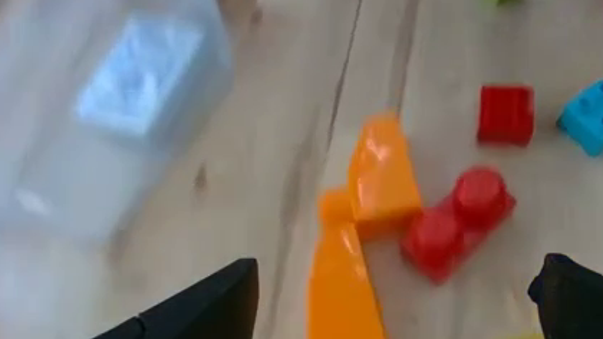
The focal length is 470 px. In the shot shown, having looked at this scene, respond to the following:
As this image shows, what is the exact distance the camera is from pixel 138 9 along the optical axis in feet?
1.377

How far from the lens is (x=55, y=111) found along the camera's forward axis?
0.385m

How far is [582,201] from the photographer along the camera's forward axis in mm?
252

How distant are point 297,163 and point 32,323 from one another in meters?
0.194

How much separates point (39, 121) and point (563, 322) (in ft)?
1.301

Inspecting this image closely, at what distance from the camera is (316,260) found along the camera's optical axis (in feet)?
0.801

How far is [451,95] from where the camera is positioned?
0.306m

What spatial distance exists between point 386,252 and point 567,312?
0.184 metres

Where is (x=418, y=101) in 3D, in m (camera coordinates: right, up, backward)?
(0.079, 0.046, -0.310)

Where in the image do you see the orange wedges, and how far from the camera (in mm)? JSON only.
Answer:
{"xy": [356, 296], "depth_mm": 230}

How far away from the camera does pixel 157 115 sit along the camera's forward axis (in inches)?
13.15

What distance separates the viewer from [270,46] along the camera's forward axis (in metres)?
0.364

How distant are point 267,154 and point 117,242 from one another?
114 mm

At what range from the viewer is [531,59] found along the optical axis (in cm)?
30.4

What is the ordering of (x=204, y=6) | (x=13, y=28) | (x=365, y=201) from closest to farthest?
(x=365, y=201), (x=204, y=6), (x=13, y=28)

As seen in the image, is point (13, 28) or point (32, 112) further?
point (13, 28)

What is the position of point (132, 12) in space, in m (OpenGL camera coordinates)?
(-0.142, 0.133, -0.419)

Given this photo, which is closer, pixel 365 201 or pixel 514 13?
pixel 365 201
